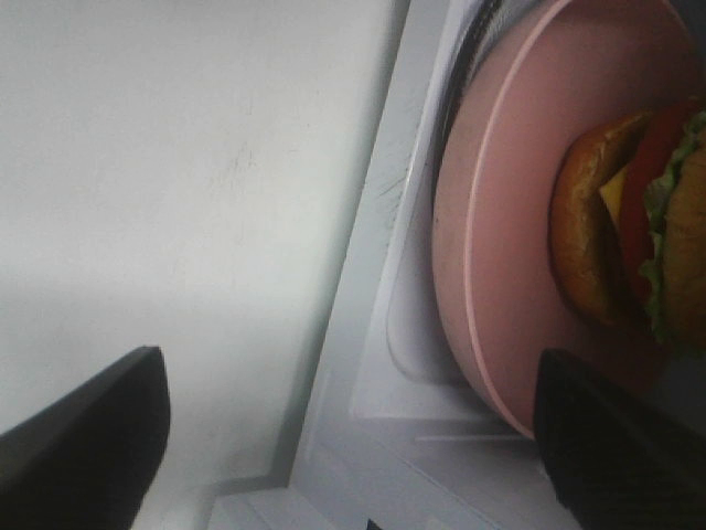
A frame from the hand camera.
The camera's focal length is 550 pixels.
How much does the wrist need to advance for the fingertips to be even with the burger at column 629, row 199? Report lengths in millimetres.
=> 113
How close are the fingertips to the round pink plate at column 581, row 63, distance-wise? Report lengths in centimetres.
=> 21.2
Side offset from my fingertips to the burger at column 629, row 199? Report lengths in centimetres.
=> right 11.5
